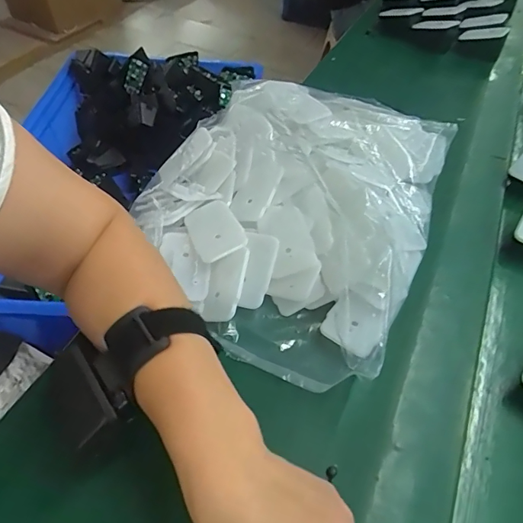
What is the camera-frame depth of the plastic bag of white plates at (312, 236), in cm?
41.5
